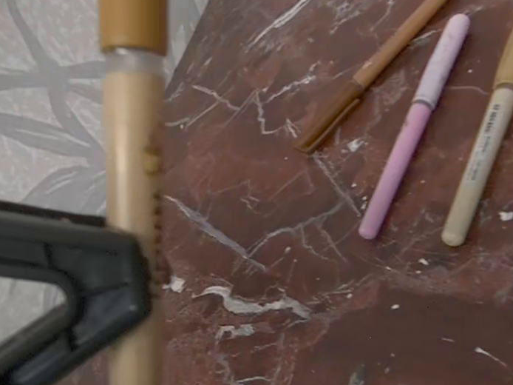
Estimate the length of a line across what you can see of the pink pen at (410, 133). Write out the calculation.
Actual size ≈ 14.1 cm
Opposite edges: (365, 237), (462, 14)
Size in the image = √((462 - 365)² + (237 - 14)²) = 243 px
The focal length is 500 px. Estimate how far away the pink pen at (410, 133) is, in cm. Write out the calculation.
Distance = focal length · actual size / size in the image = 500 · 14.1 / 243 = 29.0 cm
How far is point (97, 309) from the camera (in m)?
0.09
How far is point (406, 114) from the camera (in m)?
0.31
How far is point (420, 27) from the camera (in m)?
0.33
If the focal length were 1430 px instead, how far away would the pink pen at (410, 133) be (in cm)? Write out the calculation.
Distance = focal length · actual size / size in the image = 1430 · 14.1 / 243 = 83.0 cm
